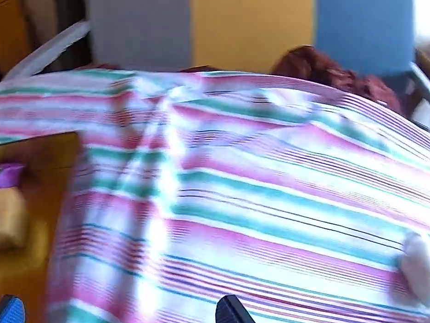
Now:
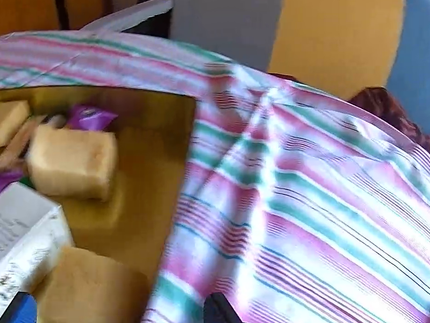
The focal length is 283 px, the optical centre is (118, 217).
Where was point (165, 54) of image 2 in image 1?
[72, 86]
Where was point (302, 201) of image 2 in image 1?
[208, 197]
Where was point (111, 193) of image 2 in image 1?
[26, 239]
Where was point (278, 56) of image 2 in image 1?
[199, 46]
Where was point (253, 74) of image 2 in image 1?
[158, 79]
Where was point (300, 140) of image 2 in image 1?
[206, 133]
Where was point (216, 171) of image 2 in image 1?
[113, 193]
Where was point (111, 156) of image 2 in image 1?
[16, 208]
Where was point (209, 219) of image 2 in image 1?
[110, 242]
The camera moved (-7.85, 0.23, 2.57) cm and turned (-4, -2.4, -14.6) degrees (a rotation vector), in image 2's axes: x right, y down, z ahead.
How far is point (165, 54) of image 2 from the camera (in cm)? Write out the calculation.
Match in image 1: (72, 86)
Lens distortion: too large to triangulate
Estimated depth: about 41.9 cm
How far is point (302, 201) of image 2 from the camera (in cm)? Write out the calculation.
Match in image 1: (208, 197)
Lens distortion: too large to triangulate
Estimated depth: about 23.8 cm
